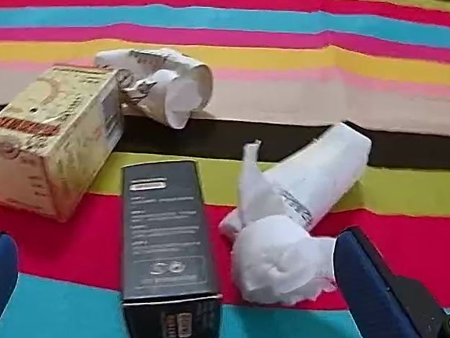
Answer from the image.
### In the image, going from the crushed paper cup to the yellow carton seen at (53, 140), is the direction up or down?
down

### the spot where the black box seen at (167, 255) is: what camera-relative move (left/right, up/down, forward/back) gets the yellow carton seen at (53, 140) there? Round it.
right by 6cm, down by 4cm and back by 5cm

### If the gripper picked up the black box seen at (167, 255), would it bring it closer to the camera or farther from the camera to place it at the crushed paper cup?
farther

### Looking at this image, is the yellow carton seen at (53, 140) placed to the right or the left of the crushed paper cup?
left

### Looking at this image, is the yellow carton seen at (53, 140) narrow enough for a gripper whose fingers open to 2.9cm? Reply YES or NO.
NO

